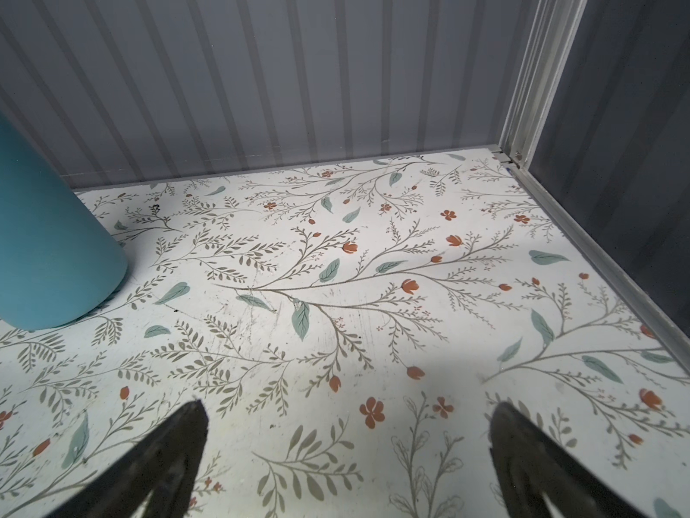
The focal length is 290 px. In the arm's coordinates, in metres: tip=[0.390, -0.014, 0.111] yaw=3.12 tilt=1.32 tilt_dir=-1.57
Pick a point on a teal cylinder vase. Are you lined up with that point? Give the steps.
Teal cylinder vase: pixel (36, 260)
Going straight down, the gripper lands at: (355, 496)
Gap right in the picture ≈ -0.235 m
Gap up in the picture ≈ 0.125 m
Picture right, in the arm's axes = (cos(yaw), sin(yaw)) = (cos(3.12), sin(3.12)) = (-1.000, 0.022)
Picture up, in the arm's axes = (-sin(yaw), cos(yaw)) = (-0.022, -1.000)
Move = gap right * picture right + gap up * picture up = -0.235 * (-1.000, 0.022) + 0.125 * (-0.022, -1.000) = (0.232, -0.130) m
New position = tip + move = (0.390, -0.014) + (0.232, -0.130) = (0.622, -0.144) m
Distance to move = sqrt(0.232^2 + (-0.130)^2) = 0.266 m
Lined up (within 0.02 m)? 0.266 >= 0.02, so no
